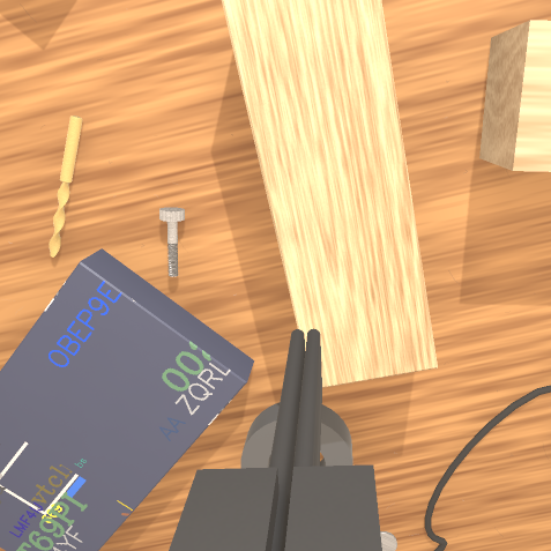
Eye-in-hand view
Q1. Robot, is the block at (x=336, y=179) under 190 mm from your finger tips? True or false?
A1. true

Q2. the move, not forward, that aims the claw at the coin at (x=388, y=543)?
A2. 40 mm to the right, 188 mm down

Q3. how much to nudge the hand left or right for the drill bit at (x=66, y=180)
A3. 122 mm to the left

Q4. Based on this wrist cam shot, is the spot at (x=159, y=96) left of where the TCP is now? True or false?
A4. true

Q5. Which direction, left or right, aligns the end effector with the box at (x=84, y=416)?
A5. left

Q6. How far does the camera sit from the coin at (x=388, y=543)?
A6. 336 mm

Q7. Along the gripper's forward direction, how far do the fingertips have left to the drill bit at (x=66, y=180)?
A7. 123 mm

Q8. Is the bolt at (x=172, y=235) less than 86 mm away from the gripper tips or not? True or false?
A8. false

